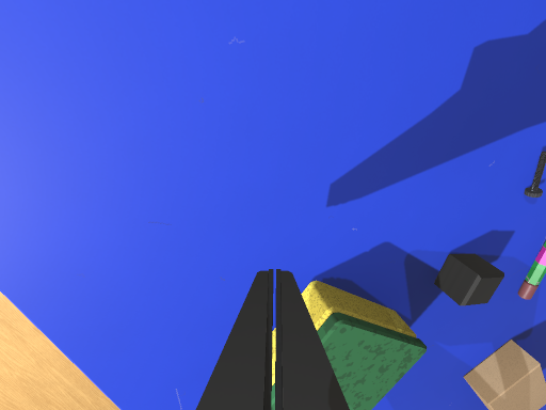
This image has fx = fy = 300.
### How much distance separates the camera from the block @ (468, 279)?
150 millimeters

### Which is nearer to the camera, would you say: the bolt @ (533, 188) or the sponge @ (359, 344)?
the sponge

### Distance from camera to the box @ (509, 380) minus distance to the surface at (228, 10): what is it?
144 millimeters

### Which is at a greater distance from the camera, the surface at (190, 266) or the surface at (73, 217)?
the surface at (190, 266)

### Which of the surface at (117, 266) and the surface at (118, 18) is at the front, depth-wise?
the surface at (118, 18)

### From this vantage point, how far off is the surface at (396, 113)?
113 millimeters

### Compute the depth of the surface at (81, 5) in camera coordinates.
71 millimeters

